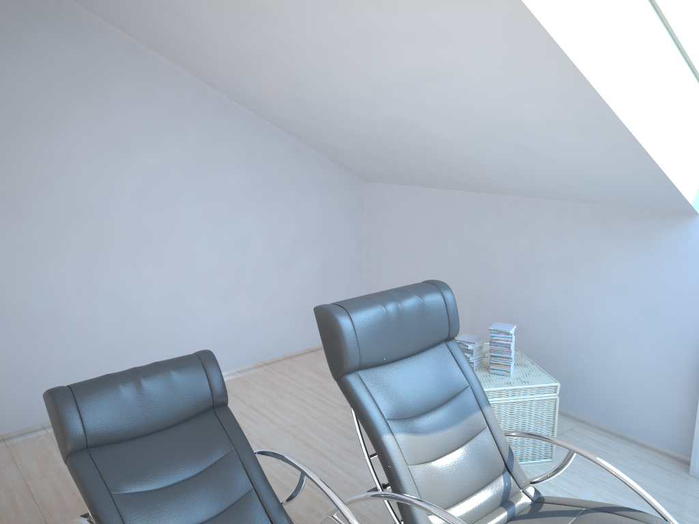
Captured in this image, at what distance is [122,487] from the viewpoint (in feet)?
7.77

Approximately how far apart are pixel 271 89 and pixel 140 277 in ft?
5.39

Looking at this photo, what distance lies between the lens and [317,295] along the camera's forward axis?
5.46m

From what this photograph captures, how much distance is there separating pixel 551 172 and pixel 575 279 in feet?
2.78

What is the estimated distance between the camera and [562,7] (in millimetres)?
2283

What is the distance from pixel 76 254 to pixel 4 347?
73cm

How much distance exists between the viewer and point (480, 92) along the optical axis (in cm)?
294

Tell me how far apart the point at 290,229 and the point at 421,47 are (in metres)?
2.66

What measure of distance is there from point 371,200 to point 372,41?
9.05 ft

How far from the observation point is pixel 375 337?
263 centimetres

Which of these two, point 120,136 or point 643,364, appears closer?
point 643,364

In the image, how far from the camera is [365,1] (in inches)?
99.3

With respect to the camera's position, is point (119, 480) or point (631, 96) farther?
point (631, 96)

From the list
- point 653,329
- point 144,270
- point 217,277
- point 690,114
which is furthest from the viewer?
point 217,277

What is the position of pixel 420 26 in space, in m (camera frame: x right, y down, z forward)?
(0.30, -0.99, 2.55)

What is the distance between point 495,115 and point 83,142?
105 inches

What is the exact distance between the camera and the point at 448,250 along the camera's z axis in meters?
4.90

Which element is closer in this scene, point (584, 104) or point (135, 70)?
point (584, 104)

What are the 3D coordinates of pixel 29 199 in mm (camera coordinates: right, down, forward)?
(-2039, -397, 3851)

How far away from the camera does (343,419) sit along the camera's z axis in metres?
4.23

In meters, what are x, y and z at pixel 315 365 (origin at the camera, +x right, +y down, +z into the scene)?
(-0.29, 0.89, 5.20)

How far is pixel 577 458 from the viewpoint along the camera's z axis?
3711 millimetres

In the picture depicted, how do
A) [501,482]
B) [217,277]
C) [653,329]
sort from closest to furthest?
[501,482], [653,329], [217,277]
